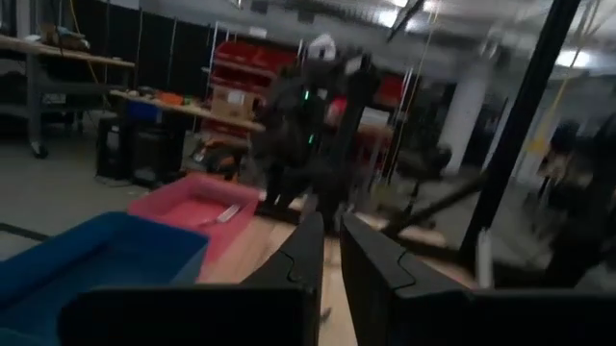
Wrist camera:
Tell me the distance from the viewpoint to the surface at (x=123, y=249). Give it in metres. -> Close to 0.530 m.
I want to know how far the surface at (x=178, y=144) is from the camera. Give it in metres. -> The depth is 3.054 m.
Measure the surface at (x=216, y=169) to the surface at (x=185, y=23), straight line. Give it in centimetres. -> Around 257.7 cm.
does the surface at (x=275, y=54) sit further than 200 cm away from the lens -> yes
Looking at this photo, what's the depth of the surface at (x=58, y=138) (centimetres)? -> I'd estimate 359.0 cm.
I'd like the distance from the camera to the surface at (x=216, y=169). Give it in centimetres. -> Estimated at 250.5 cm.
